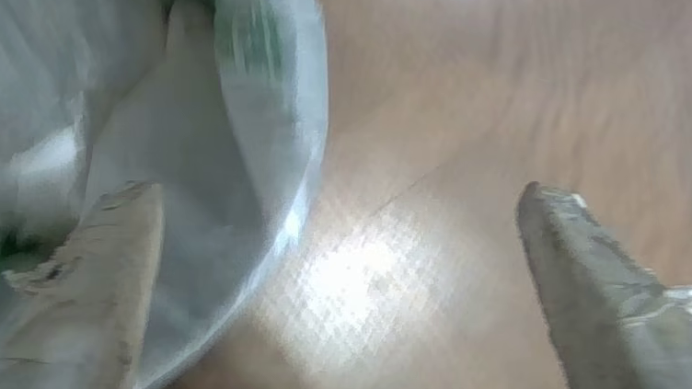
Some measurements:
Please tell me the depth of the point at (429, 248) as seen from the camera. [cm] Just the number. 55.7
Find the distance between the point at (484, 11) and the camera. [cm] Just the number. 50.2
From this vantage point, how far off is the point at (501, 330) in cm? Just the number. 61.0
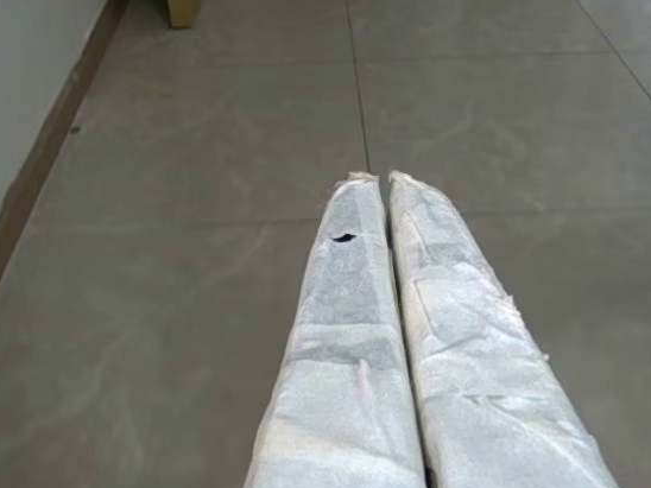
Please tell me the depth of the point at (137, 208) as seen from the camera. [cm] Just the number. 135.4
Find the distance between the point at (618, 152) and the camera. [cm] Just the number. 146.9
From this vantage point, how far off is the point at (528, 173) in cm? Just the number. 141.7
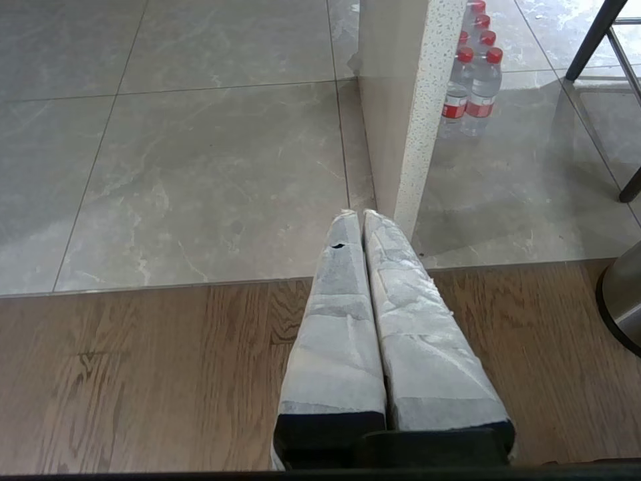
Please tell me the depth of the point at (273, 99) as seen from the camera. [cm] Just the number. 118.2
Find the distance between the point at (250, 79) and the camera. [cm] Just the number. 123.7
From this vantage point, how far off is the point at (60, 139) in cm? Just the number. 111.9
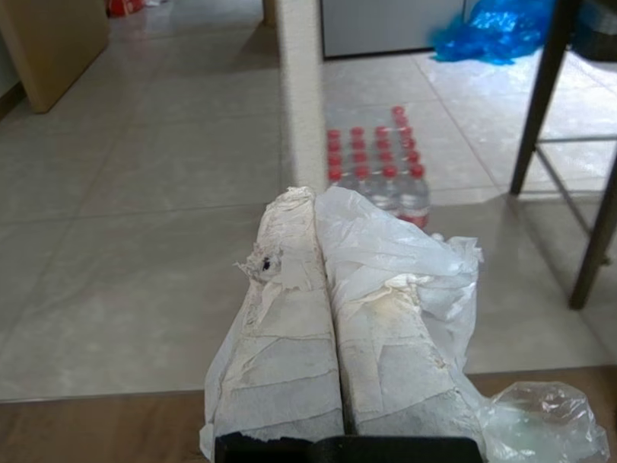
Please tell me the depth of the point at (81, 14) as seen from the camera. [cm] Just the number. 247.5
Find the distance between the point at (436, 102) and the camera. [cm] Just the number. 189.4
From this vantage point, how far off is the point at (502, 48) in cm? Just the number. 217.6
